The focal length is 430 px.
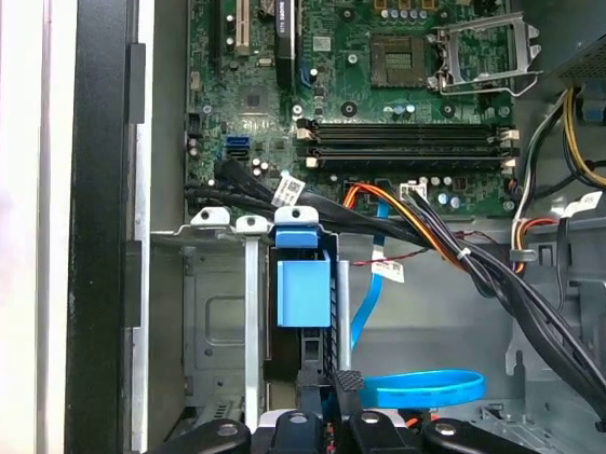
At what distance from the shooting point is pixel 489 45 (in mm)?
327

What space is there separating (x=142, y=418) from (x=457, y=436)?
11.1 centimetres

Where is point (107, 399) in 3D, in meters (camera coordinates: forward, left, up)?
(0.148, 0.068, -0.061)

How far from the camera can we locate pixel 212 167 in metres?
0.31

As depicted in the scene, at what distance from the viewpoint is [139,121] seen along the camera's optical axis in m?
0.16

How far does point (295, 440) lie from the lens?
0.10 meters

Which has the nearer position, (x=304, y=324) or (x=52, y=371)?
(x=304, y=324)

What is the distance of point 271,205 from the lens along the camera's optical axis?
0.25m

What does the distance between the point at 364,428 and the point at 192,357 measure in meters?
0.23

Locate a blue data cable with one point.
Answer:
(427,385)

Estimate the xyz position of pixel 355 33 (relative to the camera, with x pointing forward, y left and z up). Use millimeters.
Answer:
(325, -40, 147)

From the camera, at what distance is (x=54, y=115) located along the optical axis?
0.33 m

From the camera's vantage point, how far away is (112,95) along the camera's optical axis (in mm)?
155

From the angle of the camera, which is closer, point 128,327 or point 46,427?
point 128,327

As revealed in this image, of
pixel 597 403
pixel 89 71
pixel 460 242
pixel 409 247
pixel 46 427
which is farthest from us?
pixel 46 427

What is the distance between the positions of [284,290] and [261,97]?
0.19 meters

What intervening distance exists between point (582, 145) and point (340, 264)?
0.27m

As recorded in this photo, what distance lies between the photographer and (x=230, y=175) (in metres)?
0.27
